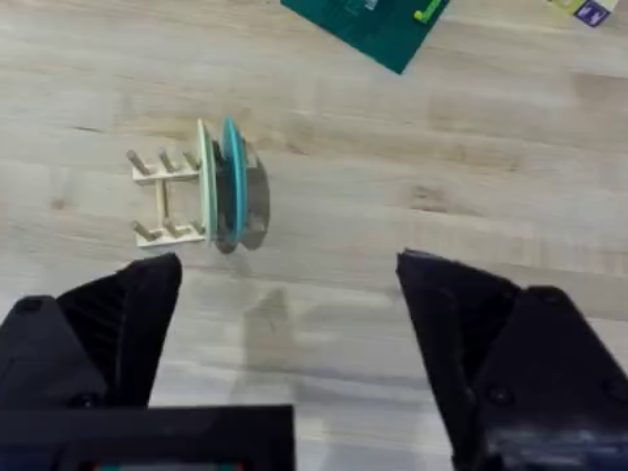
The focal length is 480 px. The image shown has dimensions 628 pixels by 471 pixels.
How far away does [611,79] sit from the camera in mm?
560

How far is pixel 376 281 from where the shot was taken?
49.2 centimetres

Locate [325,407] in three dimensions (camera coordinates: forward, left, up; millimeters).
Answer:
(465, -10, -166)

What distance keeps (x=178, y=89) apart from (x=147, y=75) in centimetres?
3.9

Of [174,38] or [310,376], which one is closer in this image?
[310,376]

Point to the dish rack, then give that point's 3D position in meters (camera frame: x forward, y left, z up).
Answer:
(165,200), at (0.482, 0.152, 0.036)

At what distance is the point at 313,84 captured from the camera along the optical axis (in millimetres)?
527

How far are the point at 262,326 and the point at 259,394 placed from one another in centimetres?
6.5

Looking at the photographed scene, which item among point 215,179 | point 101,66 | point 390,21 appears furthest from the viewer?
point 390,21

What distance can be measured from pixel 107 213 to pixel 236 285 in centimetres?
15.2

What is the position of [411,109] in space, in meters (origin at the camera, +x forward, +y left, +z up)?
(0.531, -0.106, 0.139)

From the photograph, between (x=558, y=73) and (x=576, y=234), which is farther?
(x=558, y=73)

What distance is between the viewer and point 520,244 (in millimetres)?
513

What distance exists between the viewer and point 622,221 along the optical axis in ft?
1.73

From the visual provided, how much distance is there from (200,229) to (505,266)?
314 millimetres

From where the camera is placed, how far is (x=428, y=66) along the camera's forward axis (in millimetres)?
543

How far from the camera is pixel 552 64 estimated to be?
55.7cm

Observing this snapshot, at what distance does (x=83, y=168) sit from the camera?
0.49 meters

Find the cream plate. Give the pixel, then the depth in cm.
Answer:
[207,183], 37.8 cm
